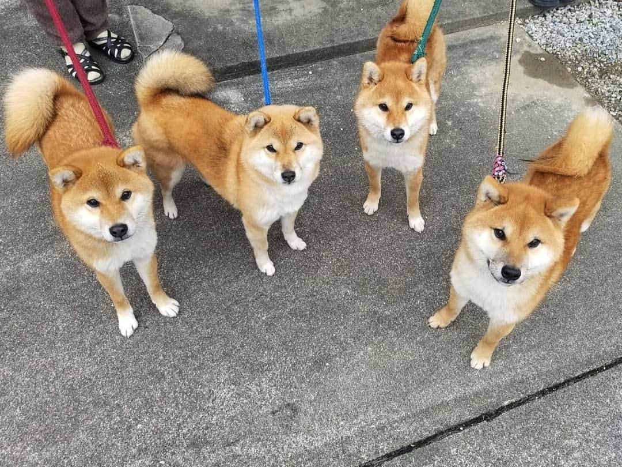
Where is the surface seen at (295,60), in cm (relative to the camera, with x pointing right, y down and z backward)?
(-15, -168, -440)

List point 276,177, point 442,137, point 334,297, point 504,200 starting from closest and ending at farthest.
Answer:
point 504,200 → point 276,177 → point 334,297 → point 442,137

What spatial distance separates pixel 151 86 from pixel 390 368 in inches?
87.7

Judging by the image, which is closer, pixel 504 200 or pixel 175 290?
pixel 504 200

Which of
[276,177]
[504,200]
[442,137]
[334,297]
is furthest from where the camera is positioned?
[442,137]

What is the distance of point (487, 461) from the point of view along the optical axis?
7.46 ft

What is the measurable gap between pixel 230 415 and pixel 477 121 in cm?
311

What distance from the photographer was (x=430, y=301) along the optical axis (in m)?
2.88

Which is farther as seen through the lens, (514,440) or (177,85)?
(177,85)

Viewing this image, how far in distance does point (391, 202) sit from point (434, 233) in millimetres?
427

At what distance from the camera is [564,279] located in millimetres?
2951

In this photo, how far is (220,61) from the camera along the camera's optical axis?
4.23 meters

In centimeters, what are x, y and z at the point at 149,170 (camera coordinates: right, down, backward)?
(-125, -49, -348)

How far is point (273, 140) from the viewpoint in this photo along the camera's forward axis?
237cm

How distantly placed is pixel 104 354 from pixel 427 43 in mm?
2999

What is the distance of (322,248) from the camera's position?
3180mm

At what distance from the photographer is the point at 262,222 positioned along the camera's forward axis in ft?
8.71

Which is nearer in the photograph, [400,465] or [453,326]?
[400,465]

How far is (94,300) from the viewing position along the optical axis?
9.36 feet

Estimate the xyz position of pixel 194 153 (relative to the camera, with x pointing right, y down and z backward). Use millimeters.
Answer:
(-719, -495, -2781)

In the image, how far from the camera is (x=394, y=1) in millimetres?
4914

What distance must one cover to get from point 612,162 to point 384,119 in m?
2.15

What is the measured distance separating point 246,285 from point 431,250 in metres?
1.30
